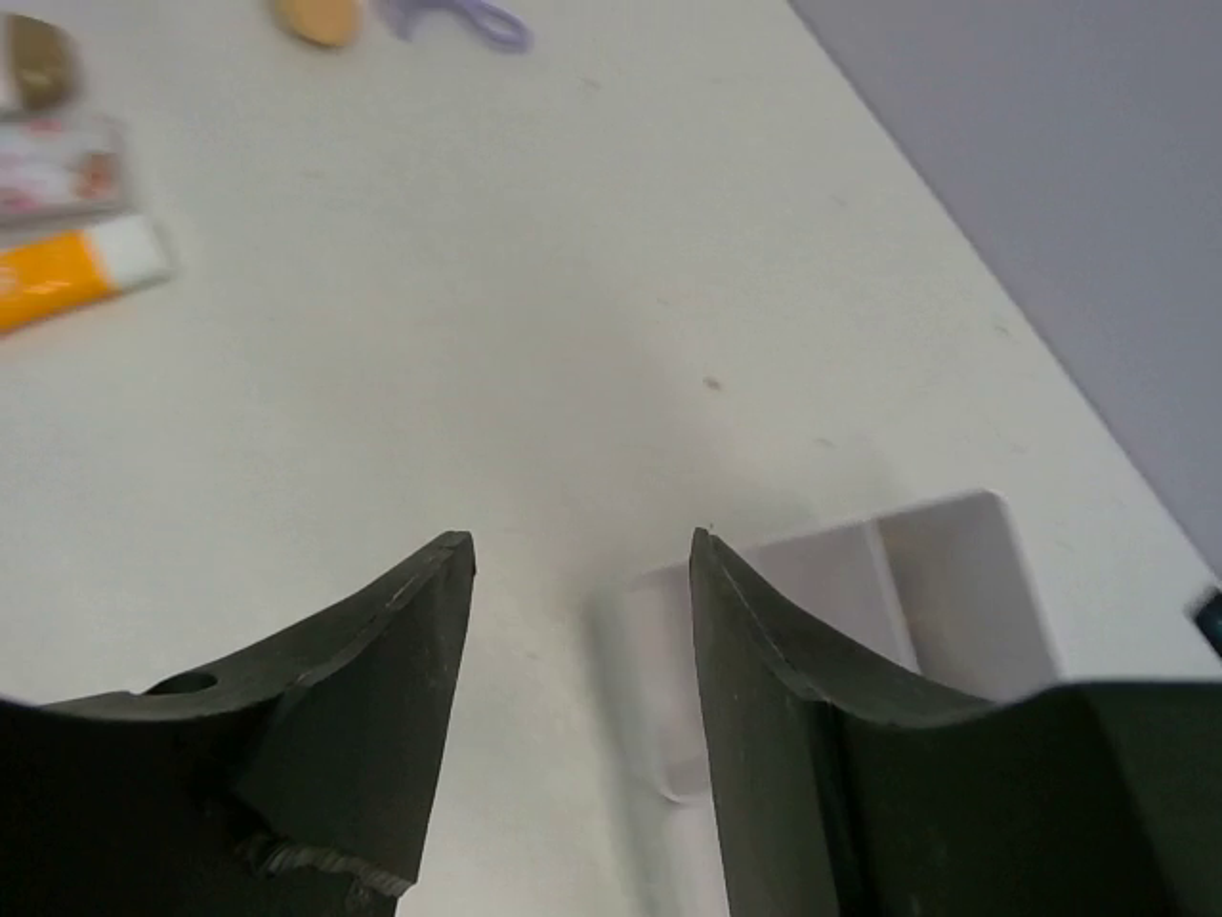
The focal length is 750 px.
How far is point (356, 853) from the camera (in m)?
0.09
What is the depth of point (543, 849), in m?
0.34
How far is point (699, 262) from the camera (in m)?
0.44
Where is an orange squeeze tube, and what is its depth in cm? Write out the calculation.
Location: (52, 276)
Opposite edges: (63, 235), (86, 302)
Size in the image = √((86 - 63)² + (302 - 235)²) = 71 px
True size ≈ 3.6 cm
Distance from the camera = focal length × true size / size in the image = 750 × 3.6 / 71 = 38.0 cm
